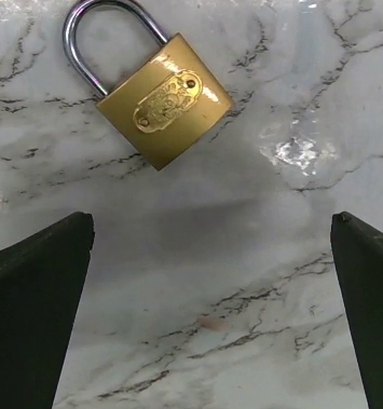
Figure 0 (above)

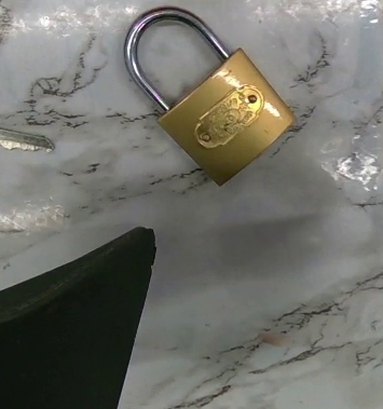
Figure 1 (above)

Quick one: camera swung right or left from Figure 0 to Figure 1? left
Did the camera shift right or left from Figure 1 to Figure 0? right
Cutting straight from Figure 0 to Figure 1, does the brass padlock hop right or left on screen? right
